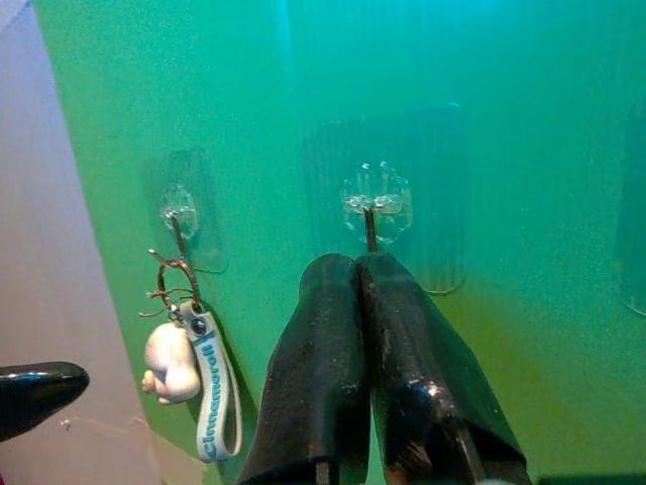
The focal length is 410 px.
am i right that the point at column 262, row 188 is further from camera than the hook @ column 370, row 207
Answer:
yes
